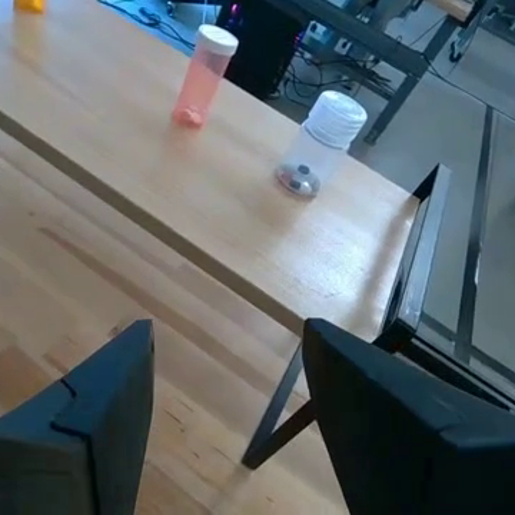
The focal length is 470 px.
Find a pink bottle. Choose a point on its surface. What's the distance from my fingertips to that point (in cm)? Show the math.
Where the fingertips would meet: at (238, 338), depth ≈ 10.9 cm
Pink bottle: at (216, 42), depth ≈ 28.2 cm
Ahead = object depth - fingertip depth = 28.2 - 10.9 = 17.3 cm
Right of the fingertips ≈ 0.4 cm
Down from the fingertips ≈ -15.1 cm
Distance = sqrt(ahead^2 + right^2 + down^2) = sqrt(17.3^2 + 0.4^2 + (-15.1)^2) = 23.0 cm
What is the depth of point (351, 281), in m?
0.269
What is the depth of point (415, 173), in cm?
290.2
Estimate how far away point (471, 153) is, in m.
3.500
